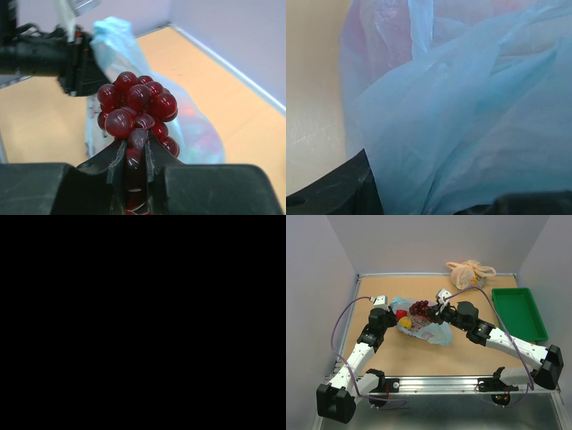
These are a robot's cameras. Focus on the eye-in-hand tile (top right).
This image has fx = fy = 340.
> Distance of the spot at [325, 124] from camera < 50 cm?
Yes.
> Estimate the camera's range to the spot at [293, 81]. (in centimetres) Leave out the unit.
29.4
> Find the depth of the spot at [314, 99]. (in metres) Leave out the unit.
0.296
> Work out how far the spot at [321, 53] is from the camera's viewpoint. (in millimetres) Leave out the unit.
304
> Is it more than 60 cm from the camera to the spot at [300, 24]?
No.
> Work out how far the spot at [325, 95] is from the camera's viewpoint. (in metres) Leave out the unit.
0.299
